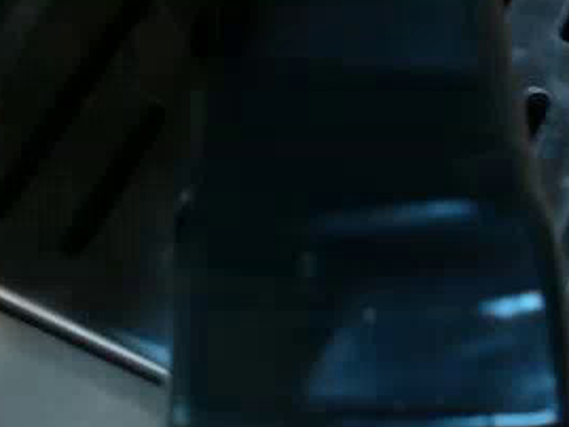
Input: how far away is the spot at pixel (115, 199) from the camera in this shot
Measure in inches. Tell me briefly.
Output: I'd say 9.2 inches.
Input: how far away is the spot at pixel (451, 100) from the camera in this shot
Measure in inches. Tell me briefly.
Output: I'd say 3.6 inches.
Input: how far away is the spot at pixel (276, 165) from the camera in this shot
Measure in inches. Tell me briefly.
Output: I'd say 3.5 inches.
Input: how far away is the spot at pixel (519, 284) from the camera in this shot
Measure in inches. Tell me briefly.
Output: I'd say 3.3 inches.
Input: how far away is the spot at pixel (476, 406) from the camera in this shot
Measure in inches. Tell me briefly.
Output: I'd say 3.2 inches.
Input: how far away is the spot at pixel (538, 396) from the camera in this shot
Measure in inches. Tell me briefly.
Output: I'd say 3.2 inches.
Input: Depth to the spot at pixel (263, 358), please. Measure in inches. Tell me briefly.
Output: That's 3.3 inches.
